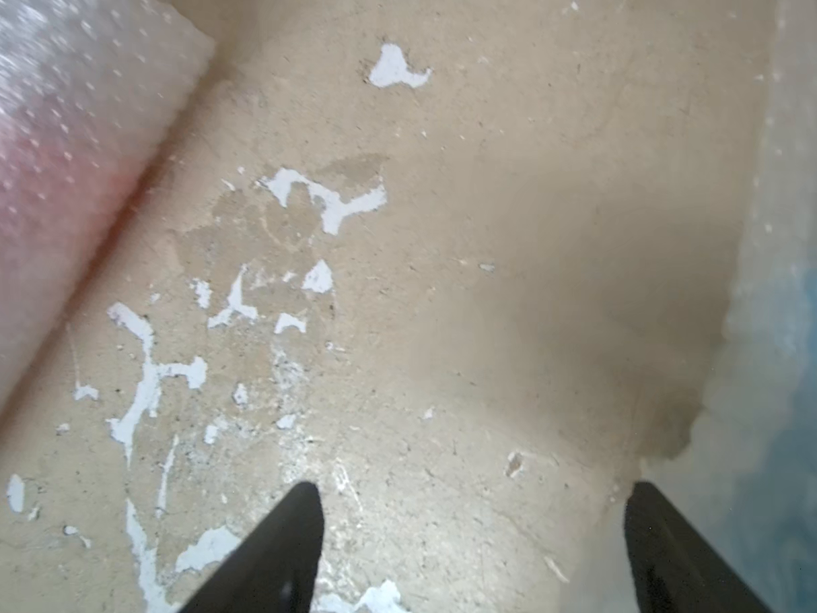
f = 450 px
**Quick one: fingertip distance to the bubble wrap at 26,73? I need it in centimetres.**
Approximately 22.2cm.

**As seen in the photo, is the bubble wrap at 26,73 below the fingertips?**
No.

